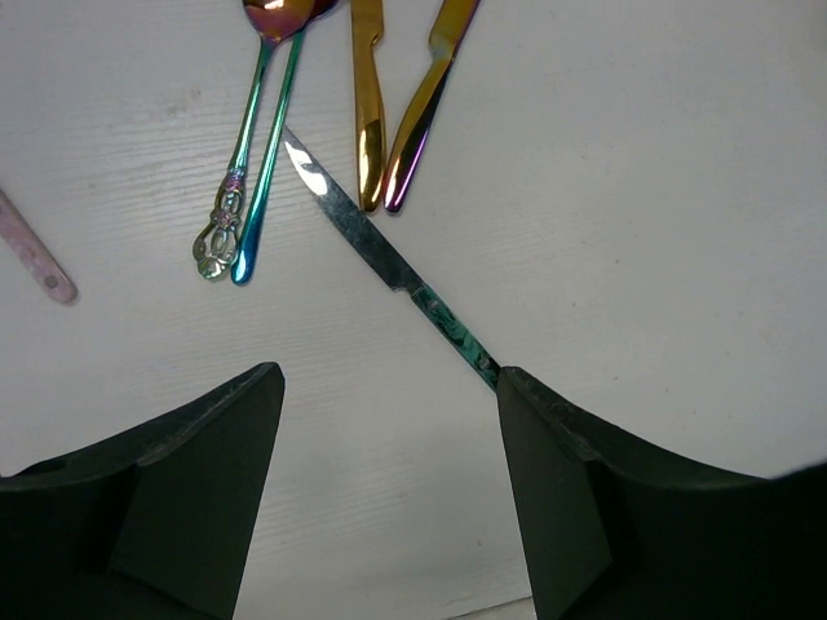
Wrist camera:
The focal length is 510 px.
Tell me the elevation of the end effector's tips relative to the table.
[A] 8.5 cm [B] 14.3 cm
[B] 14.3 cm

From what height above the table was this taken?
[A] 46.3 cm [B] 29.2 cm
[B] 29.2 cm

